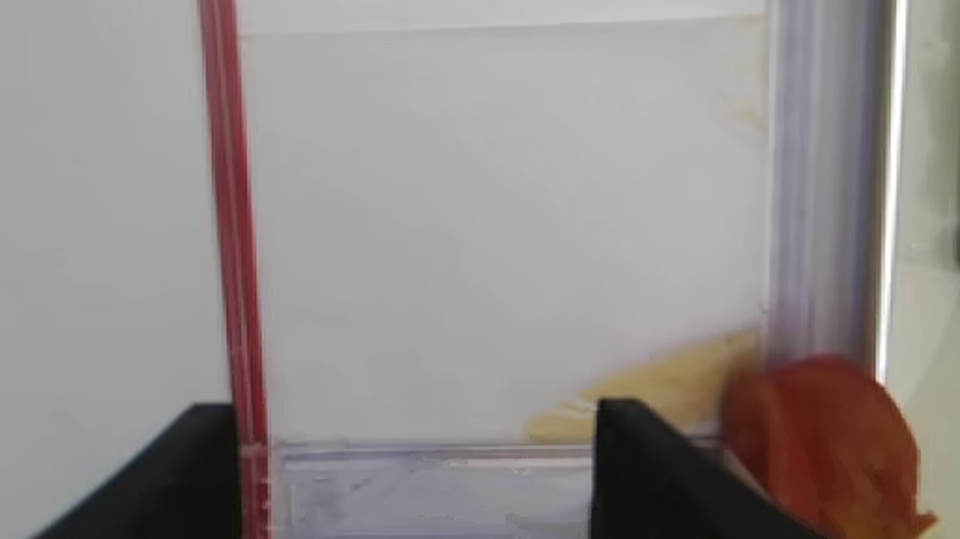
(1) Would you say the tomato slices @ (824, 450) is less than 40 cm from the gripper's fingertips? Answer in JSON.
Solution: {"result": true}
